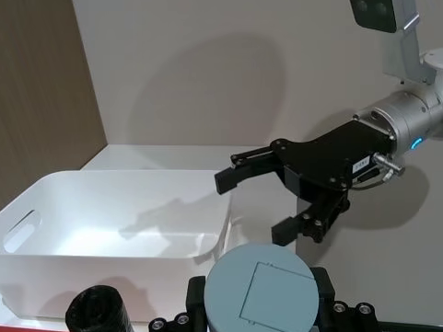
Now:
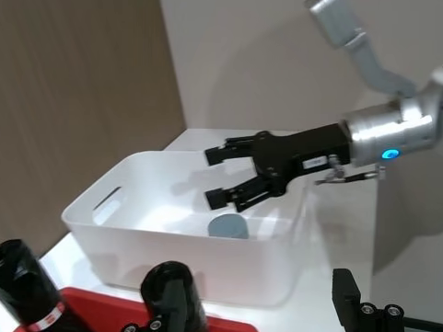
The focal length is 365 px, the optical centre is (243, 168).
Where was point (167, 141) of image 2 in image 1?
[85, 159]
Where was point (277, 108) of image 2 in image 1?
[200, 123]
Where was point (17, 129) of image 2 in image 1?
out of view
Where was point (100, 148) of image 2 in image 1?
[10, 169]
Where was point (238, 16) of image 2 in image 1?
[158, 32]
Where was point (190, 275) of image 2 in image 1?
[119, 298]
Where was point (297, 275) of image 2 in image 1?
hidden
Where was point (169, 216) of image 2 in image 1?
[92, 238]
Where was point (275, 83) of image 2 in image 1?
[197, 99]
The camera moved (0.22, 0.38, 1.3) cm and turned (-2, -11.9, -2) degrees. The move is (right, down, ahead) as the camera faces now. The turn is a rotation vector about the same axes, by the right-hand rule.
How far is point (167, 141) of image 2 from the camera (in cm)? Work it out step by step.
In image 1: (85, 159)
Lens distortion: small
Without the rotation = (85, 159) rotated by (2, 11.9, 2) degrees = (169, 143)
Parallax in x = 169 − 167 = 2 px, too small to triangulate
Depth by eye ≈ 88.6 cm
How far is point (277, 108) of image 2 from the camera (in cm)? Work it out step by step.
In image 1: (200, 123)
Lens distortion: small
Without the rotation = (200, 123) rotated by (2, 11.9, 2) degrees = (278, 110)
Parallax in y = 110 − 108 = 2 px, too small to triangulate
Depth by eye ≈ 84.9 cm
